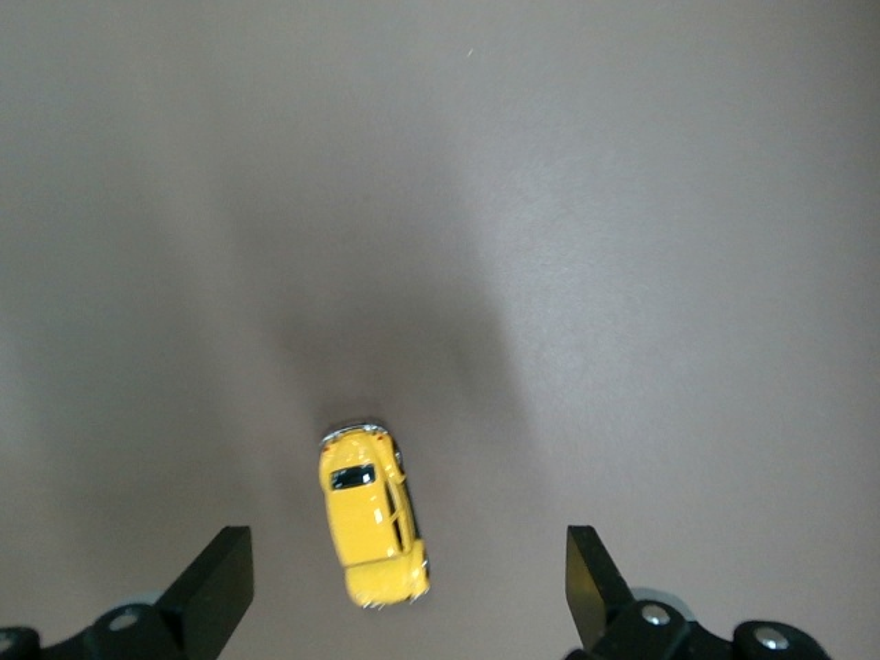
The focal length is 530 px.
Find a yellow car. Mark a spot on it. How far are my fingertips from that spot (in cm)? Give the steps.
Where the fingertips would meet: at (410, 537), depth ≈ 16.4 cm
Yellow car: at (377, 539), depth ≈ 29.3 cm
Forward = object depth − fingertip depth = 29.3 − 16.4 = 12.9 cm
Right of the fingertips ≈ -2.6 cm
Down from the fingertips ≈ 5.0 cm
Distance = √(forward² + right² + down²) = √(12.9² + (-2.6)² + 5.0²) = 14.1 cm
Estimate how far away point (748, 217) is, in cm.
29.4
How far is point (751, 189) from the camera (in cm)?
29.2
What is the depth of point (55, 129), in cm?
31.4
